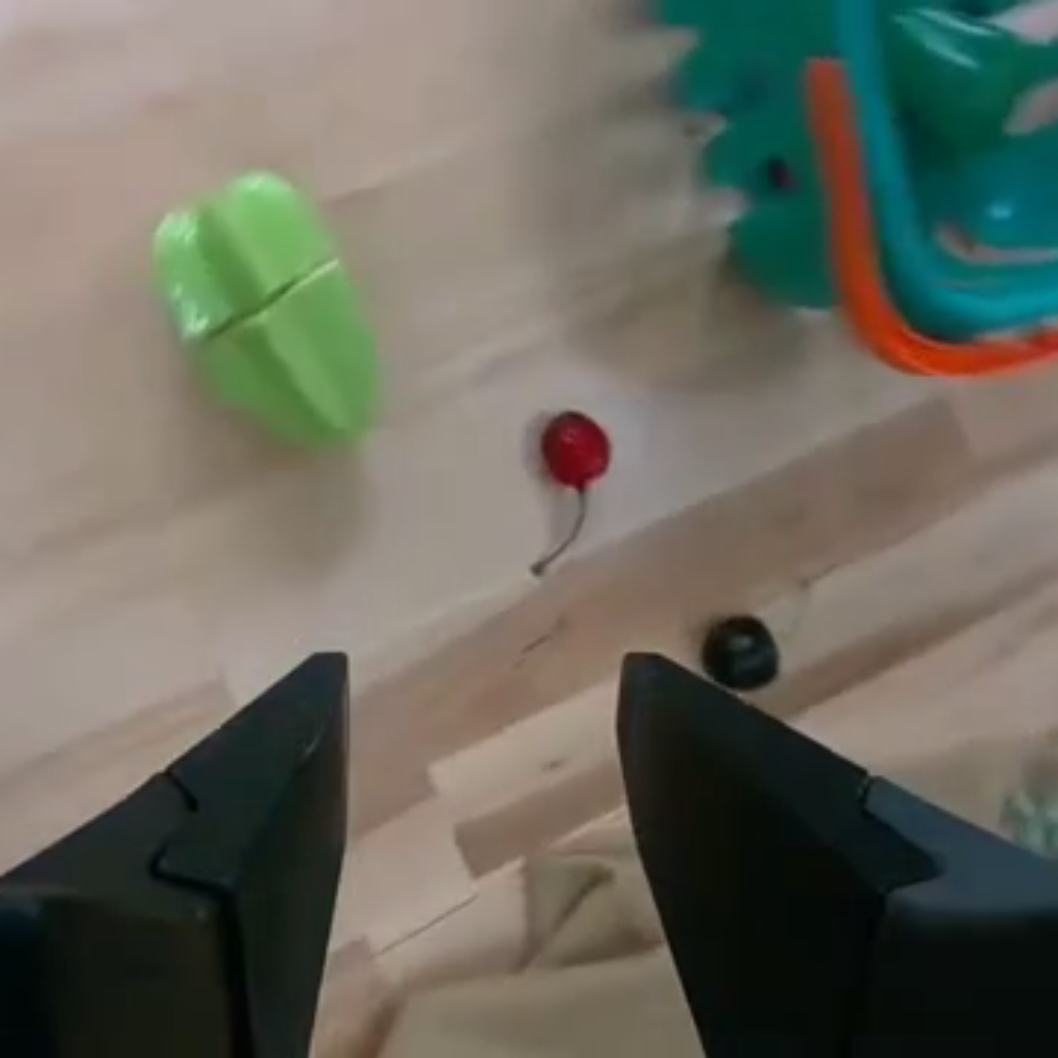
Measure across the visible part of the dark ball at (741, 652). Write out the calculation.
Actual size ≈ 2.5 cm
Endpoints: (700, 652), (777, 652)
Apparent size = 777 - 700 = 77 px
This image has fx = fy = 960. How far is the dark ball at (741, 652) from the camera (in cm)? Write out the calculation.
Distance = focal length × actual size / apparent size = 960 × 2.5 / 77 = 31.2 cm
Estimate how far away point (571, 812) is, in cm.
33.1
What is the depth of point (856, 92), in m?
0.217
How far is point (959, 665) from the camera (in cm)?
35.9
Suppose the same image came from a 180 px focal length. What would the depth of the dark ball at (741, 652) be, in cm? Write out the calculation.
Distance = focal length × actual size / apparent size = 180 × 2.5 / 77 = 5.8 cm
